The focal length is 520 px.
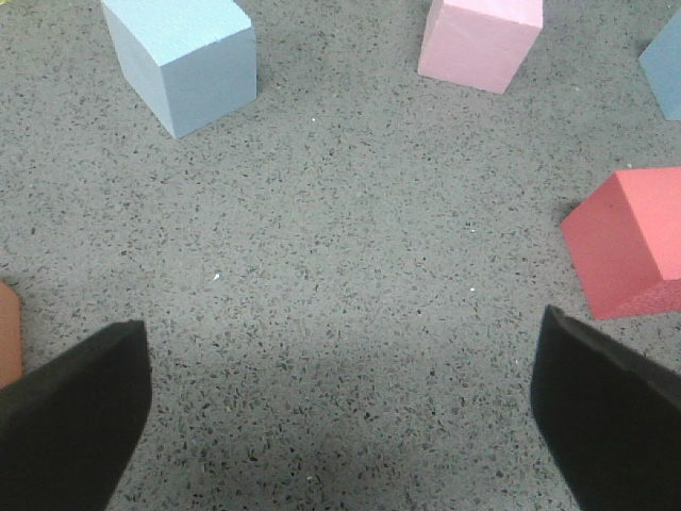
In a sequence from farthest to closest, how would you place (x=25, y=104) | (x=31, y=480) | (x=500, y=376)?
(x=25, y=104)
(x=500, y=376)
(x=31, y=480)

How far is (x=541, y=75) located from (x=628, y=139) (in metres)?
0.076

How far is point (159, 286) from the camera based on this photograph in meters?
0.273

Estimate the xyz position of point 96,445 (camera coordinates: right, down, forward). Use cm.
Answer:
(-3.7, 3.2, 7.9)

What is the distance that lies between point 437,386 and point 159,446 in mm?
136

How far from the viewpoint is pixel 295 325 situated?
0.273m

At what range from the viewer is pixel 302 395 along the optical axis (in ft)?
0.843

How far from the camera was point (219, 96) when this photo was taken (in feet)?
1.023

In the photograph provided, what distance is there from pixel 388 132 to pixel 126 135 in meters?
0.162

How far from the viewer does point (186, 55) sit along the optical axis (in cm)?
27.0

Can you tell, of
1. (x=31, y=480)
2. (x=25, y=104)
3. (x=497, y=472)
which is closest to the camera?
(x=31, y=480)

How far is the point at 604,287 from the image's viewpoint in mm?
286

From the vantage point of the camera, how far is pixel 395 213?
12.29 inches

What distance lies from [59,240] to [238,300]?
3.95 inches

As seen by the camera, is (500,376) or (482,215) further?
(482,215)

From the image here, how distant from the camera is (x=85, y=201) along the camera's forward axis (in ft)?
0.950

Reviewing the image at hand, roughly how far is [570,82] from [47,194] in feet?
1.159

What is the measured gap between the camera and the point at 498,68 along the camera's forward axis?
1.143 ft

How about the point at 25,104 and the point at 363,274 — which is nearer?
the point at 363,274

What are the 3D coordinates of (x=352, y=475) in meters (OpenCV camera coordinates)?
(0.005, 0.113, 0.244)

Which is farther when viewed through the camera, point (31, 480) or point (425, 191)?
point (425, 191)

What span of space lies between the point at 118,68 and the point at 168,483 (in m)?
0.248

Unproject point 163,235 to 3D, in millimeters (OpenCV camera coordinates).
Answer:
(-97, 2, 286)
